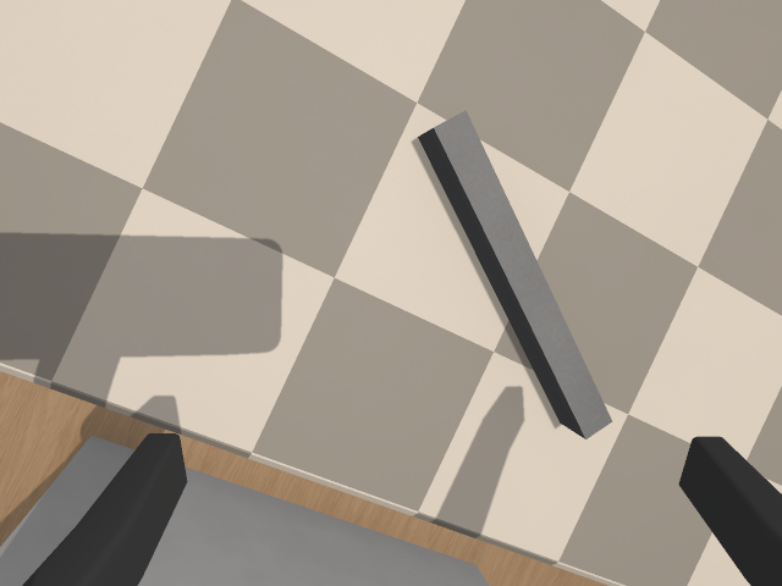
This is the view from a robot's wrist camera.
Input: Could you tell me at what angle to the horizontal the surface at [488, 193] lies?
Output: About 0 deg.
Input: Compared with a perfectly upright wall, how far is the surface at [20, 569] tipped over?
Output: About 0 deg.
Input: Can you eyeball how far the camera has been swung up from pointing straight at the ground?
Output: About 15 deg.
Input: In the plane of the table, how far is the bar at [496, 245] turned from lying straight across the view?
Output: About 61 deg.
